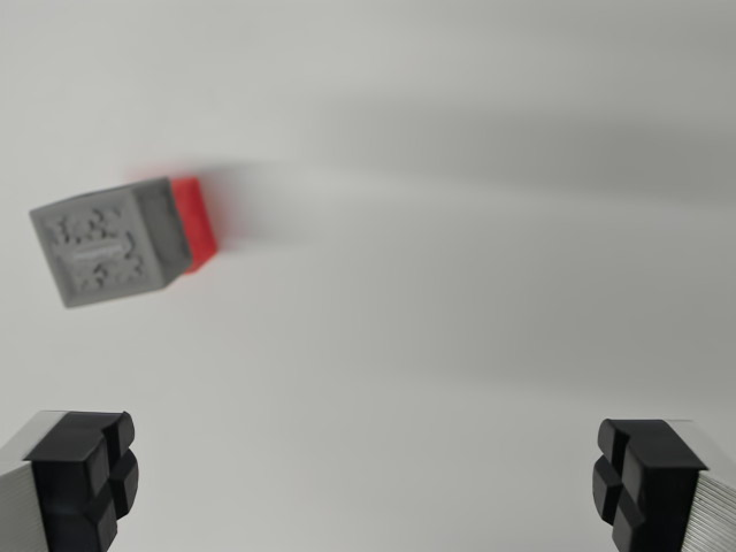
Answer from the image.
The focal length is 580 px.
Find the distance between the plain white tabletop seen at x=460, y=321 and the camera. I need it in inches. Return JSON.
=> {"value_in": 16.4}
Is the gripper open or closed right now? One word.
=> open
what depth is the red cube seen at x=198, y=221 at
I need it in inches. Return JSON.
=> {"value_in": 15.1}
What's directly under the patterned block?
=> a red block
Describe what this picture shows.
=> A wrist-camera view of a grey block with a raised pattern stacked on a red block on a plain pale surface, with two black-tipped gripper fingers at the bottom corners.
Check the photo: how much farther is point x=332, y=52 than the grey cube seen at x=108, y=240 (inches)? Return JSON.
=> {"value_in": 2.9}
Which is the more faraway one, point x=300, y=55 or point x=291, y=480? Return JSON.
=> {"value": "point x=291, y=480"}
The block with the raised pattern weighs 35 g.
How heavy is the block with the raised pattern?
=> 35 g
